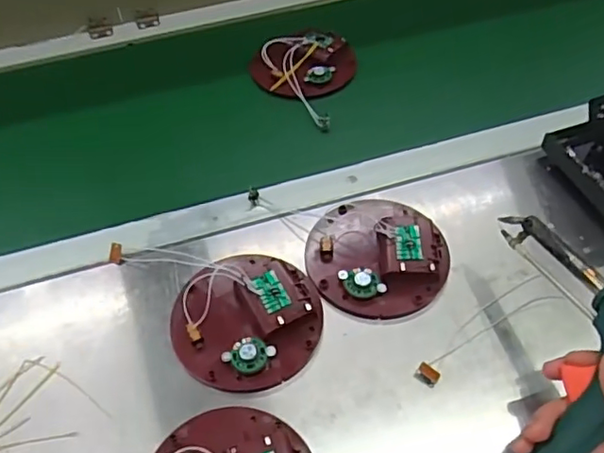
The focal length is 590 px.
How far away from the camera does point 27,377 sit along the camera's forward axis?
0.461m

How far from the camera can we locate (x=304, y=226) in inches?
21.76

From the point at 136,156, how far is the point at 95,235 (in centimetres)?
70.8

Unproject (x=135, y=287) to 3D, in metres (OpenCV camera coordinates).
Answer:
(-0.145, 0.053, 0.511)

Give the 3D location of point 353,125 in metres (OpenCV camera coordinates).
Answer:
(0.108, -0.213, 1.246)

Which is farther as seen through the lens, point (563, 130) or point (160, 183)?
point (160, 183)

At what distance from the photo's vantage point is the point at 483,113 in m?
1.241

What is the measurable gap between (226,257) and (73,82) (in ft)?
2.335

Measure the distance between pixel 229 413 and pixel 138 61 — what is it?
0.877 m

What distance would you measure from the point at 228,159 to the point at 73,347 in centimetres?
80.3

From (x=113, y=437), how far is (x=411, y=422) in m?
0.219

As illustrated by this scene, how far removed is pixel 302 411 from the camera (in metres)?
0.437

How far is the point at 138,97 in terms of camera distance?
1164mm

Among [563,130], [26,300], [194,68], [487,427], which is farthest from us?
[194,68]

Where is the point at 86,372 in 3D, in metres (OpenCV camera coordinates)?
(-0.171, 0.116, 0.464)

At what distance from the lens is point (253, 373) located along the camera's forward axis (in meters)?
0.453

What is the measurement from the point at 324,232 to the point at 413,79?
0.756 meters

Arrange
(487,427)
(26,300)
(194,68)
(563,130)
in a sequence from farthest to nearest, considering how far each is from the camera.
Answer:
1. (194,68)
2. (563,130)
3. (26,300)
4. (487,427)

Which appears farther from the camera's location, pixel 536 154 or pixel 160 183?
pixel 160 183

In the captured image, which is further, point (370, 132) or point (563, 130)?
point (370, 132)

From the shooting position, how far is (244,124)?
4.027 feet

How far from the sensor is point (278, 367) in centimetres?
45.5

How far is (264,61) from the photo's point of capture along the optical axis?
69.6 cm
